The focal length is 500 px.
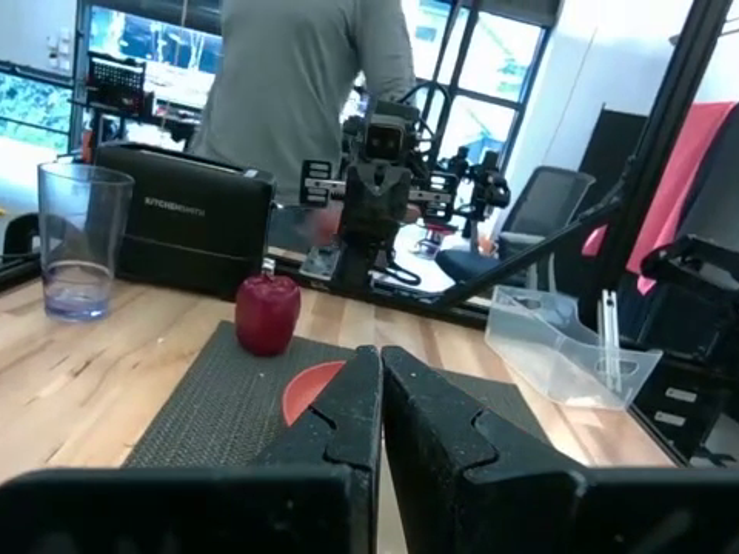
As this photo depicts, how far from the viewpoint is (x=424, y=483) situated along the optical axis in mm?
73

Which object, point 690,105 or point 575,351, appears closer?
point 575,351

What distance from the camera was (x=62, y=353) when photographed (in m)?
0.43

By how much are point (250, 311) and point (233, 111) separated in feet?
1.81

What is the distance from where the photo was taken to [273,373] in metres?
0.49

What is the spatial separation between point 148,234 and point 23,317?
0.18m

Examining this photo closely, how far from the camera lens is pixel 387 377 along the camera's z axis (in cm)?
9.0

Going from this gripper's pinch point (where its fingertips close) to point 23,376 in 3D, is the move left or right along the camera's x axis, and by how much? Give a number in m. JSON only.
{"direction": "left", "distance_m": 0.283}

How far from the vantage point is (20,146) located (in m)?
4.50

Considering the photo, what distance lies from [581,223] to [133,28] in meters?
4.56

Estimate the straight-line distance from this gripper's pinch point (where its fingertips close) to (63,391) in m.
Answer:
0.37

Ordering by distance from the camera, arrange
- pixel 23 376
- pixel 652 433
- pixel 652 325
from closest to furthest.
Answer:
pixel 23 376 < pixel 652 433 < pixel 652 325

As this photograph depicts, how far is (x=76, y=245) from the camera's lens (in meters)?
0.46

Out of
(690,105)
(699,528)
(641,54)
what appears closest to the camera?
(699,528)

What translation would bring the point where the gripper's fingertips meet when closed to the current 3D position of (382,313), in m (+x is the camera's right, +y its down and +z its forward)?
(0.015, 0.033, 0.632)

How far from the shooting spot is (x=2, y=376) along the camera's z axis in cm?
37.2

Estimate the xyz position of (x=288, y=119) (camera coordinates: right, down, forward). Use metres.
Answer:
(-0.149, -0.288, 0.904)

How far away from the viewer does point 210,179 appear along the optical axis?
590 millimetres

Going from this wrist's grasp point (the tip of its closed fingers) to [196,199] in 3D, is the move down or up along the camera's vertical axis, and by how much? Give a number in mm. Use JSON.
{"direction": "up", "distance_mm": 115}

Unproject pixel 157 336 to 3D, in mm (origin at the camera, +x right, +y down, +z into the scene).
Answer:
(-219, 61, 500)

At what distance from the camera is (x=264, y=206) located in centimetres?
61.8

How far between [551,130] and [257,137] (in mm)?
3730

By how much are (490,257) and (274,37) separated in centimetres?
229.2

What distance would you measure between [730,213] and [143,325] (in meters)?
3.27

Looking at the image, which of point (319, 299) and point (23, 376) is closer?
point (23, 376)

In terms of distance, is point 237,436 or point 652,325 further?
point 652,325

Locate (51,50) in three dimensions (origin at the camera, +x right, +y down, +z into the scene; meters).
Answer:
(-2.822, -2.018, 4.216)
